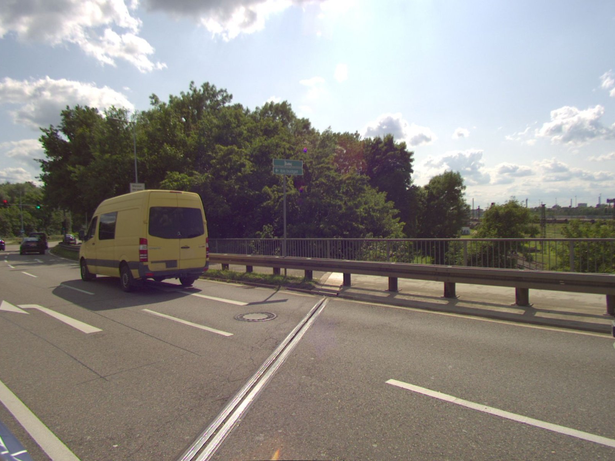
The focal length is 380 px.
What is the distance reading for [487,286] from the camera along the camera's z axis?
730 centimetres

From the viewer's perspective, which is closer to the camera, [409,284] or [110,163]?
[409,284]

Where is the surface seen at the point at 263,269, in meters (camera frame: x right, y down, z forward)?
(-1.33, 1.14, 11.54)

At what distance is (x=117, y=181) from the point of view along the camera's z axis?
27805 mm

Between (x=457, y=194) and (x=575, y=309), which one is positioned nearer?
(x=575, y=309)

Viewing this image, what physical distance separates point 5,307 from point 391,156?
1882 inches

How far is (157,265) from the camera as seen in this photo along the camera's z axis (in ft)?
29.4

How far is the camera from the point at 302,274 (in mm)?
12550

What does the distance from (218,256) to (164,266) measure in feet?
5.01

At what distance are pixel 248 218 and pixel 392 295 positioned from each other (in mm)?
13505

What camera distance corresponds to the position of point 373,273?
8906 mm

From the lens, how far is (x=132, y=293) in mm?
9656

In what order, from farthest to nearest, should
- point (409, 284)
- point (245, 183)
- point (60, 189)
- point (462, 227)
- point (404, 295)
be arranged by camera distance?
point (462, 227) > point (60, 189) > point (245, 183) > point (409, 284) > point (404, 295)

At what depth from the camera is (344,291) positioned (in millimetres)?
9534

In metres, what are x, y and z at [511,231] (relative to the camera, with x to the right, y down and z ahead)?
(18.35, 0.07, 35.36)

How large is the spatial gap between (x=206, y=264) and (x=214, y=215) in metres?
1.28

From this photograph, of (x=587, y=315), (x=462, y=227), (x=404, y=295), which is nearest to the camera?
(x=587, y=315)

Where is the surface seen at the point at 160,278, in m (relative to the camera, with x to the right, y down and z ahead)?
(-3.52, 1.12, 9.01)

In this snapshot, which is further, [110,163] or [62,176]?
[62,176]

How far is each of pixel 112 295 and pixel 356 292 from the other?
6.44 m

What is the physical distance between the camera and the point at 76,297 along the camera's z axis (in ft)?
31.8

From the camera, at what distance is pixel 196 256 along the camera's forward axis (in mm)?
9575

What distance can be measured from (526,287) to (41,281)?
48.8 ft
